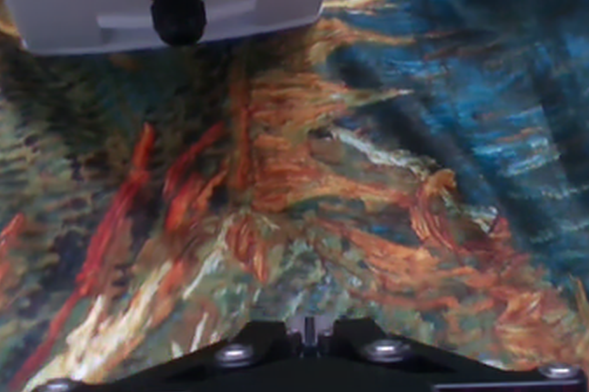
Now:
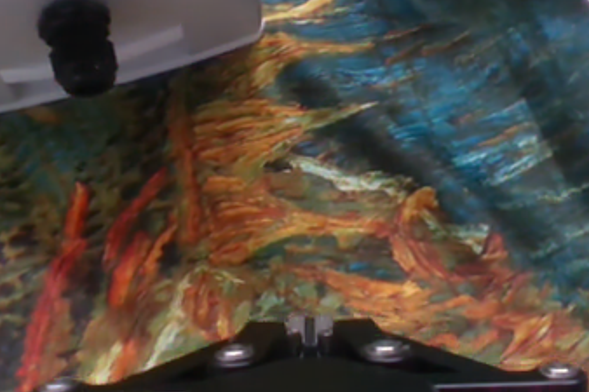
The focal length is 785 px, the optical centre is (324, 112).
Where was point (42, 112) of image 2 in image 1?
[122, 58]
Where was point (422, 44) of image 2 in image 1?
[458, 45]
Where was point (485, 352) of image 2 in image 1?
[480, 316]
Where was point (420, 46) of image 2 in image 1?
[457, 47]
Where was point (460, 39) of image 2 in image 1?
[493, 46]
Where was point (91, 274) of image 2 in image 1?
[152, 201]
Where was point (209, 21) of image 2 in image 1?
out of view
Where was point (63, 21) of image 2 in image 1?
out of view
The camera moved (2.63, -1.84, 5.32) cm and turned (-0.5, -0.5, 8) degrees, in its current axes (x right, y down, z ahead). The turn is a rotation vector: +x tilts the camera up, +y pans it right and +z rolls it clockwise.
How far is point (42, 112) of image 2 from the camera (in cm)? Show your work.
In image 1: (122, 58)
Lens distortion: small
With the camera's turn undone = (122, 58) rotated by (0.5, 0.5, -8) degrees = (123, 79)
Shift in x = 123 − 42 = 81 px
Pixels from centre = 123 − 324 = -201 px
Depth = (focal length × move right − pixels from centre × move ahead) ÷ shift = (785 × 2.63 − (-201) × 5.32) ÷ 81 = (2064.55 − (-1069.32)) ÷ 81 = 3133.87 ÷ 81 = 38.7 cm
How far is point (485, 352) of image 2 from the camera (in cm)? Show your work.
In image 1: (480, 316)
Lens distortion: small
With the camera's turn undone = (480, 316) rotated by (0.5, 0.5, -8) degrees = (513, 285)
Shift in y = 285 − 352 = -67 px
Pixels from centre = 285 − 112 = 173 px
Depth = (focal length × move down − pixels from centre × move ahead) ÷ shift = (785 × (-1.84) − 173 × 5.32) ÷ (-67) = (-1444.4 − 920.36) ÷ (-67) = -2364.76 ÷ (-67) = 35.3 cm
